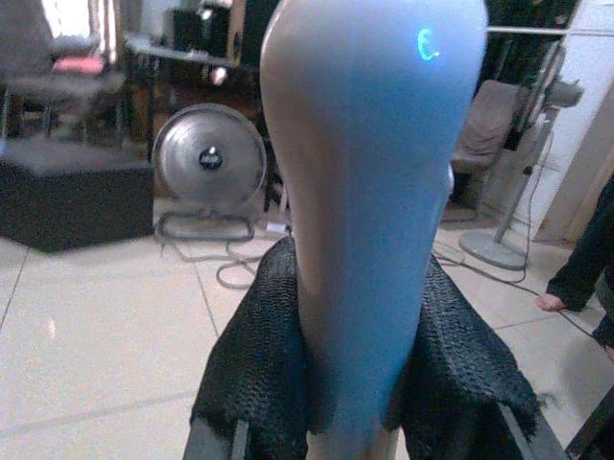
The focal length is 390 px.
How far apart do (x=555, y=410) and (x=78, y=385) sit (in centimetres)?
116.0

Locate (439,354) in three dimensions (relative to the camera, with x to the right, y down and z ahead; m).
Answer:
(0.020, 0.019, 0.061)

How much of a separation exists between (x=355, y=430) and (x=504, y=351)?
0.095 ft

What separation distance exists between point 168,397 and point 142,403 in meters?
0.053

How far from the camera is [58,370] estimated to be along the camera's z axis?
86.0 centimetres

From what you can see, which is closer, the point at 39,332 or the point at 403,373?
the point at 403,373

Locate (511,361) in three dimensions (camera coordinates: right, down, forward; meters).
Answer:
(0.031, 0.020, 0.060)

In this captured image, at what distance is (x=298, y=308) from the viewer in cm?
6.7

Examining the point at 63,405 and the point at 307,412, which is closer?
the point at 307,412

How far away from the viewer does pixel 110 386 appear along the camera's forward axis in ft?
2.784

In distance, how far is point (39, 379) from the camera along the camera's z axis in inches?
32.82

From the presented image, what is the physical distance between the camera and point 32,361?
868 mm

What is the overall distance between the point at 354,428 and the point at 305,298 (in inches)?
1.02

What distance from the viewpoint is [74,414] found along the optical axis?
78.4cm

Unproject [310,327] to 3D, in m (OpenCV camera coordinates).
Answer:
(0.000, 0.015, 0.063)

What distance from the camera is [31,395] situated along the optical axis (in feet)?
2.638

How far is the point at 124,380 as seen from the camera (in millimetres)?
865

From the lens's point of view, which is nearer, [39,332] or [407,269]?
[407,269]

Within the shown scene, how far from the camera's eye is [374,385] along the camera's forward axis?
64mm

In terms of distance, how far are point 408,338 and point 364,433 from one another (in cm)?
2.2
